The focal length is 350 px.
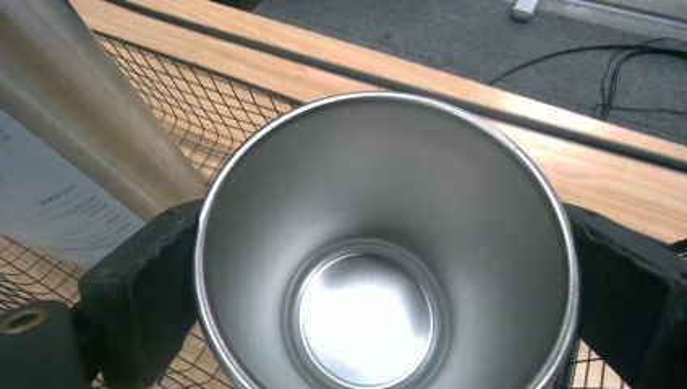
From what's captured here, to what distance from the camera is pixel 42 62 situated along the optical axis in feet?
0.363

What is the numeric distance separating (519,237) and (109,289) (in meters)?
0.086

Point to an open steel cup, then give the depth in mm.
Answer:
(381, 268), 122 mm

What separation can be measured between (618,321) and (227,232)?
3.33 inches

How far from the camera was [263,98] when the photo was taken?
284 millimetres

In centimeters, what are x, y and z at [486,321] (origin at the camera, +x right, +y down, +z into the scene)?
(3.7, 3.3, 9.1)

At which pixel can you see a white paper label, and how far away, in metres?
(49, 211), 0.138 metres

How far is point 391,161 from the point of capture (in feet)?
0.324

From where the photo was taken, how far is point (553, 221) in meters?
0.079

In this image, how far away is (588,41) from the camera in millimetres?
1199

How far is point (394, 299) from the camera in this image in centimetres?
11.6

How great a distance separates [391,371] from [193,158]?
8.48 inches

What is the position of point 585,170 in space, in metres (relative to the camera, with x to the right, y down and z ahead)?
(0.166, -0.016, 0.239)

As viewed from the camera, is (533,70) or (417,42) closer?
(533,70)

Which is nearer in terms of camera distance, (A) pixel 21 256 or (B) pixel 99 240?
(B) pixel 99 240

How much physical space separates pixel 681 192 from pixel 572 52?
1.202 metres

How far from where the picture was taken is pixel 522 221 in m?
0.085

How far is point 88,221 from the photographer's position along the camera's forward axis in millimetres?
153

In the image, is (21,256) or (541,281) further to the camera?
(21,256)
